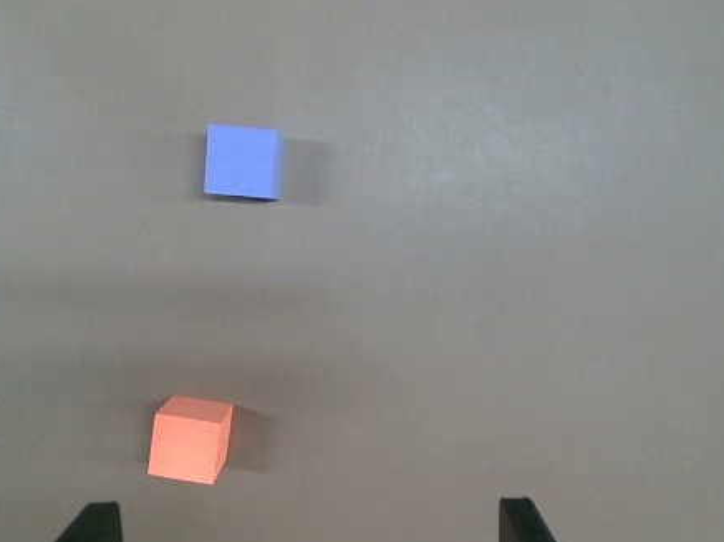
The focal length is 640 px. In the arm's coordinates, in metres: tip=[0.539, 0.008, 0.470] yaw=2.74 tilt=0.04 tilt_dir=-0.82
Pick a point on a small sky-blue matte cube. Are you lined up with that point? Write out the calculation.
Small sky-blue matte cube: pixel (244, 158)
Where the gripper would land: (353, 289)
Gap right in the image: about -0.093 m
Gap up in the image: about 0.125 m
Image right, in the arm's axes = (cos(yaw), sin(yaw)) = (cos(2.74), sin(2.74)) = (-0.920, 0.391)
Image up, in the arm's axes = (-sin(yaw), cos(yaw)) = (-0.391, -0.920)
Move = gap right * image right + gap up * image up = -0.093 * (-0.920, 0.391) + 0.125 * (-0.391, -0.920) = (0.037, -0.151) m
Target = tip + move = (0.539, 0.008) + (0.037, -0.151) = (0.576, -0.143) m
Length of the move = sqrt(0.037^2 + (-0.151)^2) = 0.155 m
Lined up (within 0.02 m)? 0.155 >= 0.02, so no
